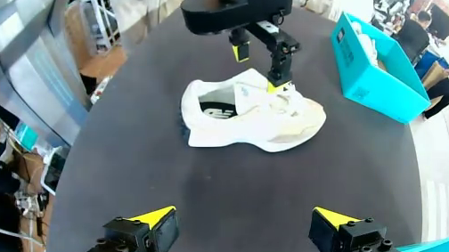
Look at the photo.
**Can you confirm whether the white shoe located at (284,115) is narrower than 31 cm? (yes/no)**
Yes.

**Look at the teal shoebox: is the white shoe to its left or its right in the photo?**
left

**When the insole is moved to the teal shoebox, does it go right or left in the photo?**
right

